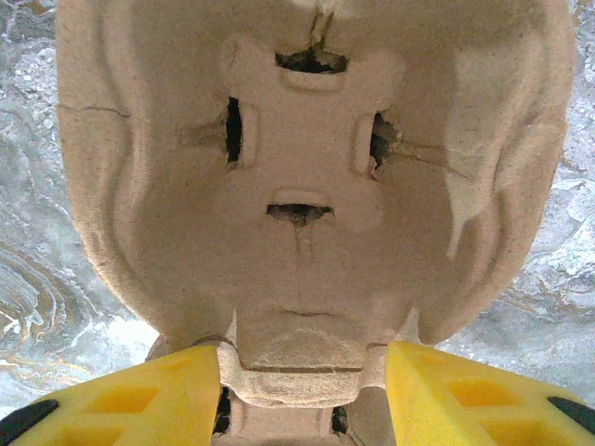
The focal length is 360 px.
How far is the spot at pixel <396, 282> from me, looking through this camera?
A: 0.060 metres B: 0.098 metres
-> B
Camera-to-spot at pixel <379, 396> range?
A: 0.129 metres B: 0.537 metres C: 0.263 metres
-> A
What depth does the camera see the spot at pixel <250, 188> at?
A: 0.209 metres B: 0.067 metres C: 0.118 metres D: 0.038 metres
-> C
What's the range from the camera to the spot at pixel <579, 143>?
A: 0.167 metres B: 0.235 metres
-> A
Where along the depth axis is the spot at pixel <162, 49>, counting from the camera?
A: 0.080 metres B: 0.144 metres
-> A
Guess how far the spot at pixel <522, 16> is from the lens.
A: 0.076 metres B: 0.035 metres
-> A
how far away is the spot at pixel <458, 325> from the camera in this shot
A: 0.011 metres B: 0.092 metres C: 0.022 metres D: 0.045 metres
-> B
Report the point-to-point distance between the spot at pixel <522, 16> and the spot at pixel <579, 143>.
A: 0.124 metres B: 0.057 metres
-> A
